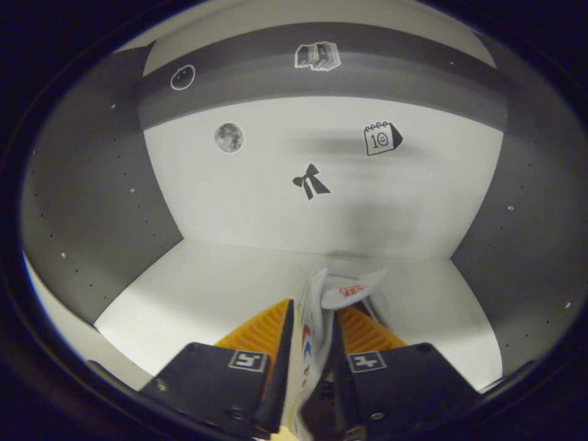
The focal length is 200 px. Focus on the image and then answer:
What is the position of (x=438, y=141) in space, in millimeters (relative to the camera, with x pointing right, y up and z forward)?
(158, 103, 156)

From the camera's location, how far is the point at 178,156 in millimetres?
229

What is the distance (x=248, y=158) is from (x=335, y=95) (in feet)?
0.422

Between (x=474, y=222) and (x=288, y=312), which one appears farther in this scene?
(x=474, y=222)

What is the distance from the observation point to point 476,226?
0.622 ft

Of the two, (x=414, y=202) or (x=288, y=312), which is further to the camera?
(x=414, y=202)

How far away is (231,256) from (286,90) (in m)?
0.279

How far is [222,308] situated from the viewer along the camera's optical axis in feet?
0.676

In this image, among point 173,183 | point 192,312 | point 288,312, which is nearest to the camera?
point 288,312

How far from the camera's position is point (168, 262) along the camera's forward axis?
0.925 ft

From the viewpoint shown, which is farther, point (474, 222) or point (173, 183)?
point (173, 183)

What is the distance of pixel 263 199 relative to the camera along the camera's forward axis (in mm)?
258

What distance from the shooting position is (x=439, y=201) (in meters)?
0.202

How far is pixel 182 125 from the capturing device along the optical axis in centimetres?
19.8

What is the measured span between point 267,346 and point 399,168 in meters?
0.223

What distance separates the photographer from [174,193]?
27.7cm

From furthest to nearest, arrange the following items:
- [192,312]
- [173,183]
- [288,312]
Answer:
[173,183] > [192,312] > [288,312]

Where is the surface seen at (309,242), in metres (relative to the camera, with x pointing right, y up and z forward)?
(0.023, -0.038, 0.293)

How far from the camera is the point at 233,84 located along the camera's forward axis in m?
0.161

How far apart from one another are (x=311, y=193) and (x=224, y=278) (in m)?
0.181

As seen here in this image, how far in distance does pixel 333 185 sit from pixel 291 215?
7.6 cm

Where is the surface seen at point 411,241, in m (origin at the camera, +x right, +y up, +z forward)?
(0.174, -0.034, 0.253)

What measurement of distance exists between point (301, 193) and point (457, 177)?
0.204 meters
